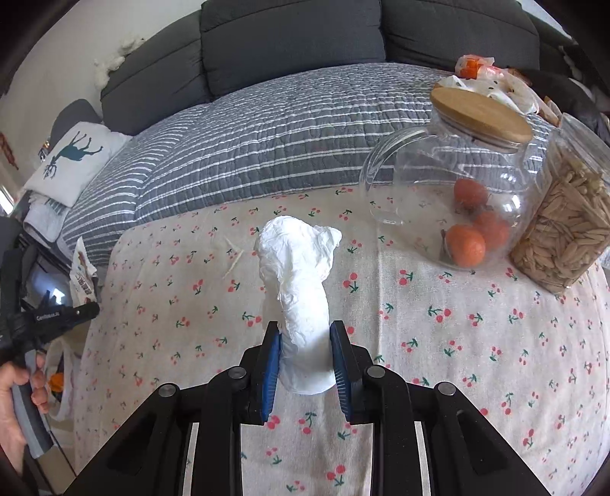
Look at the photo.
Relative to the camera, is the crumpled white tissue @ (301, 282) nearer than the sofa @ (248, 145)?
yes
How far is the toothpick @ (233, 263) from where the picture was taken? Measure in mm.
Its depth is about 233 millimetres.
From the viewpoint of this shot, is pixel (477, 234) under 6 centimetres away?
no
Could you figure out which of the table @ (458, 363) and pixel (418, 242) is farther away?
It's pixel (418, 242).
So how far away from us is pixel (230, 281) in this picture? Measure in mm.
Pixel (230, 281) sits about 223 millimetres away.
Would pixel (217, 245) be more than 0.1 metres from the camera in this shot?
yes
